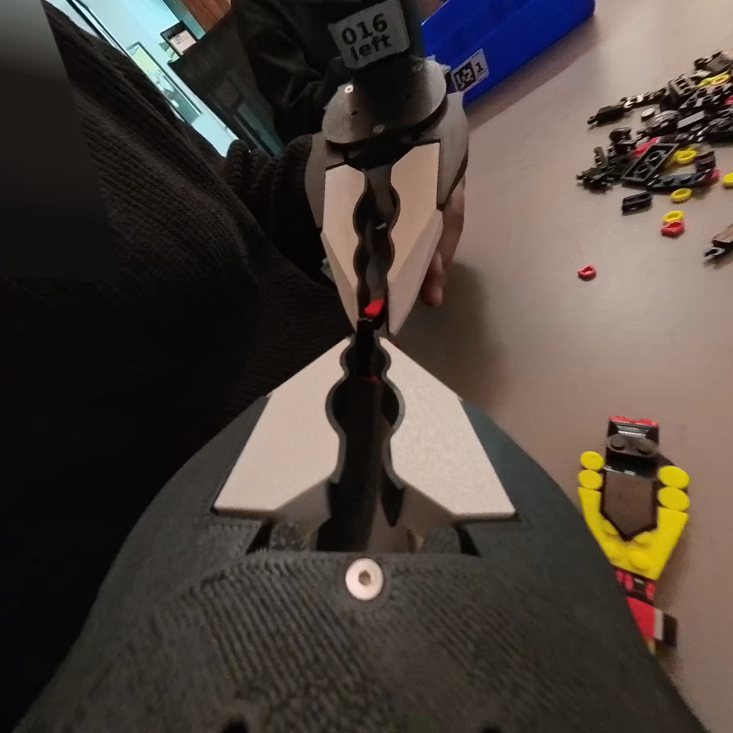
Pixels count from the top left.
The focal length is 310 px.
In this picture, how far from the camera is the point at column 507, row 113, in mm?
I'd estimate 346 millimeters.
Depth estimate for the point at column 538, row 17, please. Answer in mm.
Its depth is about 345 millimeters.
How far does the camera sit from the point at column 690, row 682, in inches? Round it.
Looks like 4 inches.
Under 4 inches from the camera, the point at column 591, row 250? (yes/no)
No
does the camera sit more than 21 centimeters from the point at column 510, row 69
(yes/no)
Yes
